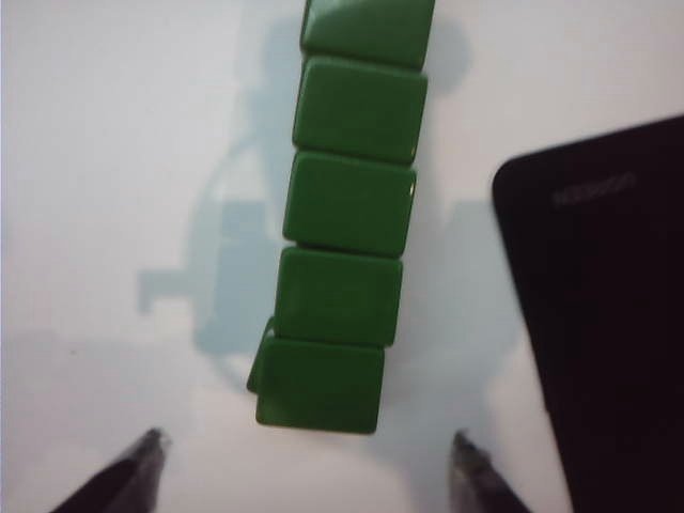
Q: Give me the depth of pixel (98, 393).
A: I'd estimate 216 mm.
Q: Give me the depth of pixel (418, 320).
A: I'd estimate 219 mm.
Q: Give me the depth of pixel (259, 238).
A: I'd estimate 215 mm.
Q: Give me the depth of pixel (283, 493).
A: I'd estimate 222 mm.
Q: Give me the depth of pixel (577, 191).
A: I'd estimate 215 mm.
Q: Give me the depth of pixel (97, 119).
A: I'd estimate 210 mm.
